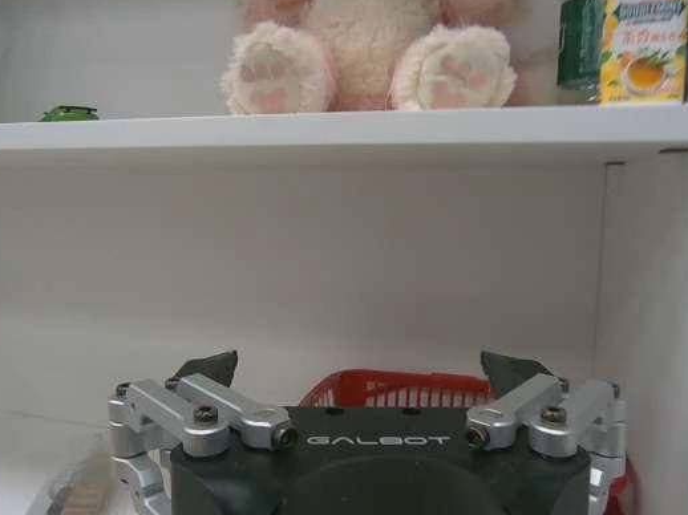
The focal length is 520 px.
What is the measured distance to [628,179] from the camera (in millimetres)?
402

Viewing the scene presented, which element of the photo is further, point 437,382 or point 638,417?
point 437,382

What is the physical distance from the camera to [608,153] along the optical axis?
324 millimetres

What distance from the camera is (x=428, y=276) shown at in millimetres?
529

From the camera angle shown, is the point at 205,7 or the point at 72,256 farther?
the point at 72,256

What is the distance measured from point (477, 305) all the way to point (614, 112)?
292 millimetres

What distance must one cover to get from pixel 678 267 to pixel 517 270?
0.690 ft

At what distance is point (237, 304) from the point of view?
58.6cm

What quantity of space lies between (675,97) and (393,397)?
374 mm

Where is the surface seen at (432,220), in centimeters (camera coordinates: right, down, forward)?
(8.8, -3.7, 52.1)

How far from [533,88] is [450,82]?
0.467ft

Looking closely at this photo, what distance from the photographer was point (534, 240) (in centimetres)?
50.0

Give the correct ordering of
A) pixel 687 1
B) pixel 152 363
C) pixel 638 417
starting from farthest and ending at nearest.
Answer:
pixel 152 363 > pixel 638 417 > pixel 687 1

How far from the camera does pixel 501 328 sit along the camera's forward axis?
517 millimetres

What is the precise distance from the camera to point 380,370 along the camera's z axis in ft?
1.78

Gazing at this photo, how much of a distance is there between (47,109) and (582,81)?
0.59 m

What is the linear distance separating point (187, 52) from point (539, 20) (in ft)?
1.20

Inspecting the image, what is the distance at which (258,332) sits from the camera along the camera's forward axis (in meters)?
0.58

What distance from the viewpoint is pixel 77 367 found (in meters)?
0.65

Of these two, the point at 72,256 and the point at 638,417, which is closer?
the point at 638,417

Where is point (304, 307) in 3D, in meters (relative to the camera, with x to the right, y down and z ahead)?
(-0.043, 0.054, 0.566)

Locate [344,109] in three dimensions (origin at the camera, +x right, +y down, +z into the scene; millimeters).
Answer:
(0, -113, 393)

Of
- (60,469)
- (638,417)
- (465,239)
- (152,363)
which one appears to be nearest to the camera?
(638,417)
